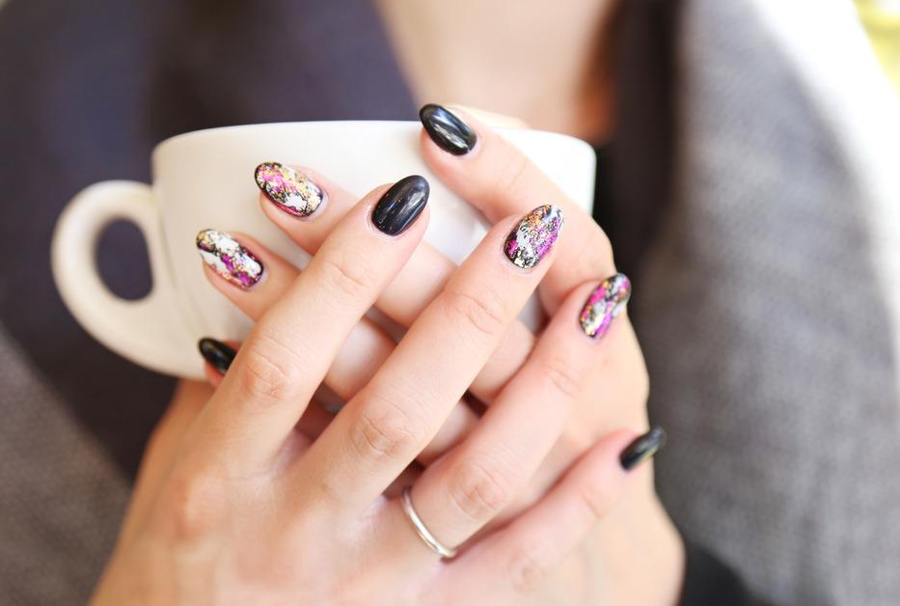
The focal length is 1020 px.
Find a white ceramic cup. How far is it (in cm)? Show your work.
Location: (232, 206)
Edge pixels: (55, 279), (584, 144)
Apparent span = sqrt((584 - 55)**2 + (279 - 144)**2) = 546 px
Actual span ~ 12.6 cm
Depth = focal length * actual span / apparent span = 1020 * 12.6 / 546 = 23.5 cm
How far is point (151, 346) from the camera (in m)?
0.271
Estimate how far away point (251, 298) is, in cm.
23.4
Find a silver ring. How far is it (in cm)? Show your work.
Location: (422, 526)
Edge pixels: (400, 495), (445, 557)
Apparent span = sqrt((445 - 400)**2 + (557 - 495)**2) = 77 px
Actual span ~ 1.9 cm
Depth = focal length * actual span / apparent span = 1020 * 1.9 / 77 = 25.2 cm
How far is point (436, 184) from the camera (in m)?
0.225
